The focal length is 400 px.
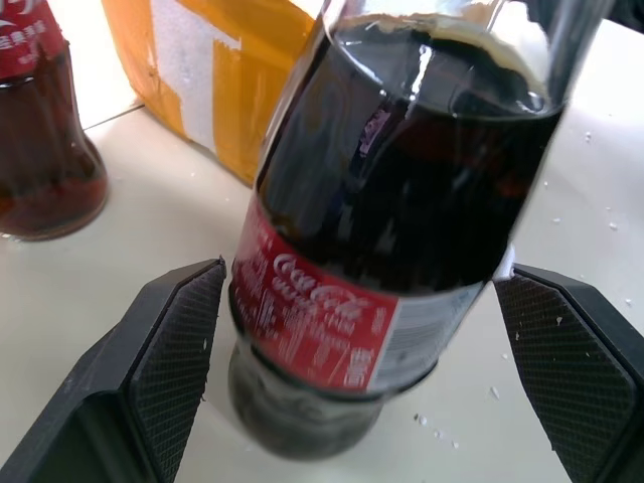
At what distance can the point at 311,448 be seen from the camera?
13.2cm

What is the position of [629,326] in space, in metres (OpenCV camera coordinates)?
(0.053, 0.015, 0.067)

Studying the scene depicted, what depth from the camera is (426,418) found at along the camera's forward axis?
150 mm

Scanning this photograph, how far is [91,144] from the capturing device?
175 millimetres

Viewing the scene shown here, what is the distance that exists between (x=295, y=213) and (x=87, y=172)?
138mm

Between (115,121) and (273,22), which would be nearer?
(273,22)

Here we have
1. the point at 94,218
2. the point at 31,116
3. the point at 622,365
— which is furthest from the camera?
the point at 94,218

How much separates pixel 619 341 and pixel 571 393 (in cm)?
1.4

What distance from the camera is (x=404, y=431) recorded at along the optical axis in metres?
0.148

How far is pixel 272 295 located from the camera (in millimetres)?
83

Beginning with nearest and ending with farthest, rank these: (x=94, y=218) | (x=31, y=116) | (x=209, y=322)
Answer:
(x=209, y=322)
(x=31, y=116)
(x=94, y=218)

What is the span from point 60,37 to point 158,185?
0.084m

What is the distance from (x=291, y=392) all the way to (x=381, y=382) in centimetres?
2.5

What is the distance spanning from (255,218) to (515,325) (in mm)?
63

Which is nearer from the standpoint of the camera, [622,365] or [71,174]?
[622,365]

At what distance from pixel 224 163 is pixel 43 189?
88 millimetres

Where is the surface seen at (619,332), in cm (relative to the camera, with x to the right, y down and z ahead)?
(5.0, 1.5, 6.5)

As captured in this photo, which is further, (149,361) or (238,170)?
(238,170)

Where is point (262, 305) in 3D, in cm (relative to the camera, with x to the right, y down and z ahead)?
(-1.3, 1.4, 8.6)

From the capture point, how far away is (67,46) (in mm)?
141

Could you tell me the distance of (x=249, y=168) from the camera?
0.678 ft

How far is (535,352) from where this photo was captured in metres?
0.081

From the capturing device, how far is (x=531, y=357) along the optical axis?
0.083 m
